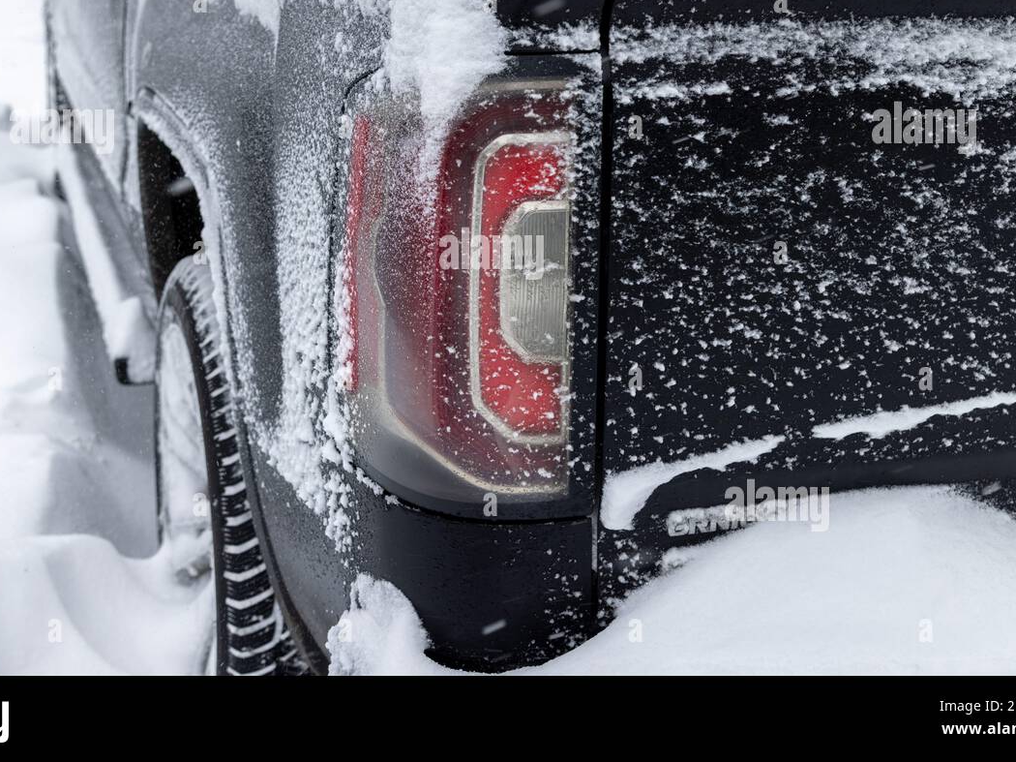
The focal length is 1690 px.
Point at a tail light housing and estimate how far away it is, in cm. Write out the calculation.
Position in the image: (464, 305)
Edges: (461, 509), (479, 102)
Apparent size = √((479 - 461)² + (509 - 102)²) = 407 px
Real size ≈ 40.9 cm
Depth = focal length × real size / apparent size = 1690 × 40.9 / 407 = 169.8 cm
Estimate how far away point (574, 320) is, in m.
1.679
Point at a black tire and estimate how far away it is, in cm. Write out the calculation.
Position in the image: (227, 484)
Edges: (175, 268), (257, 673)
Apparent size = √((257 - 175)² + (673 - 268)²) = 413 px
Real size ≈ 56.8 cm
Depth = focal length × real size / apparent size = 1690 × 56.8 / 413 = 232.4 cm
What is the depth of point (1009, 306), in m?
1.838
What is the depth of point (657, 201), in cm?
167.4
